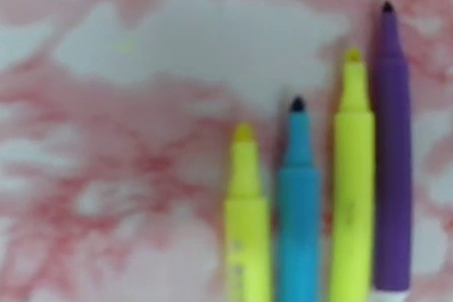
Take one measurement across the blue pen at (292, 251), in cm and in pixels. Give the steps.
Real size ≈ 1.4 cm
Edge pixels: (277, 251), (317, 251)
Size in pixels = 317 - 277 = 40 px
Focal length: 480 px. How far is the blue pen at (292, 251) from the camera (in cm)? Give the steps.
Depth = focal length · real size / size in pixels = 480 · 1.4 / 40 = 16.8 cm
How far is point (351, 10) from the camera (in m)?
0.19
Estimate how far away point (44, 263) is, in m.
0.15
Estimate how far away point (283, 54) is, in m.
0.18
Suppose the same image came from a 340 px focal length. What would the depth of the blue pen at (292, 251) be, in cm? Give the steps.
Depth = focal length · real size / size in pixels = 340 · 1.4 / 40 = 11.9 cm
